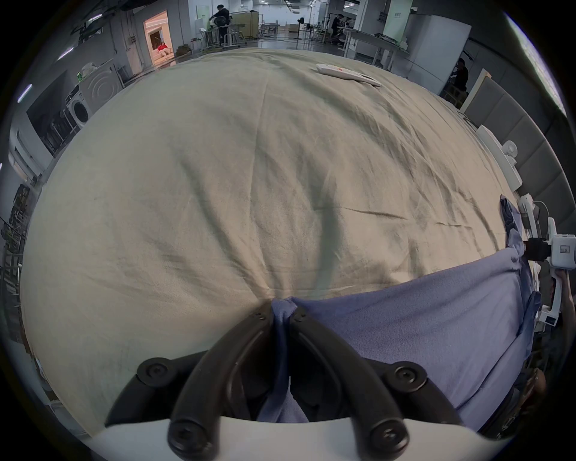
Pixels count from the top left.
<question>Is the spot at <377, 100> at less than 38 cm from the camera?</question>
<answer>yep</answer>
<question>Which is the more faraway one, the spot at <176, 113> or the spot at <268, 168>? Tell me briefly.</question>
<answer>The spot at <176, 113> is the farther one.</answer>
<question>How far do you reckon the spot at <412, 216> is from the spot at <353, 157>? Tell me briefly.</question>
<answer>~7.2 cm</answer>
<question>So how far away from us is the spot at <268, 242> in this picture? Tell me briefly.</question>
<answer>Estimated at 10.0 cm.</answer>
